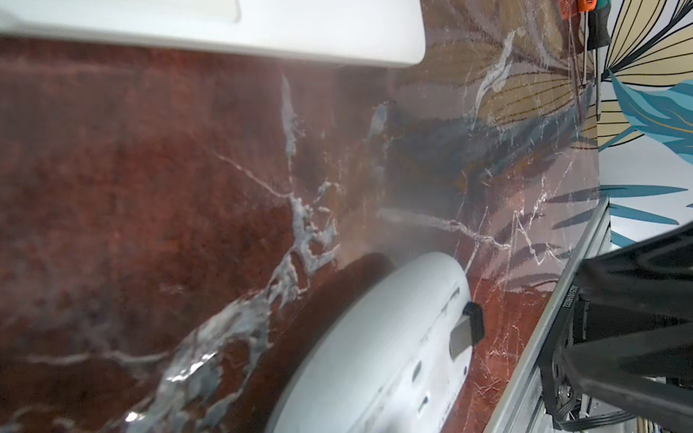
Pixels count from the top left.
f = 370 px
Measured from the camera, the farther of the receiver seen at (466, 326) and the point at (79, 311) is the receiver seen at (466, 326).
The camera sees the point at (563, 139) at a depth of 36.7 centimeters.
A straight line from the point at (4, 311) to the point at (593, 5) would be 53.6 centimeters long.
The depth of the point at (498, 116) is 23.5 centimeters.
